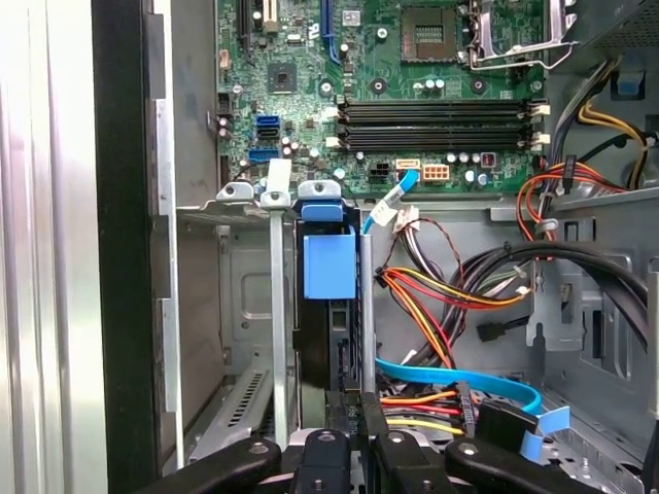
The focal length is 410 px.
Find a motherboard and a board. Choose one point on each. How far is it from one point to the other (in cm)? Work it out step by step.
Motherboard: at (360, 92), depth ≈ 30.7 cm
Board: at (250, 66), depth ≈ 30.5 cm
Difference in the image plane ≈ 8.5 cm
Depth difference = 30.7 − 30.5 = 0.2 cm
Total distance = √(difference in the image plane² + depth difference²) = √(8.5² + 0.2²) = 8.5 cm
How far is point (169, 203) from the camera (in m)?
0.158
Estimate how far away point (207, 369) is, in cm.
26.8
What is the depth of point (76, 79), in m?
0.324
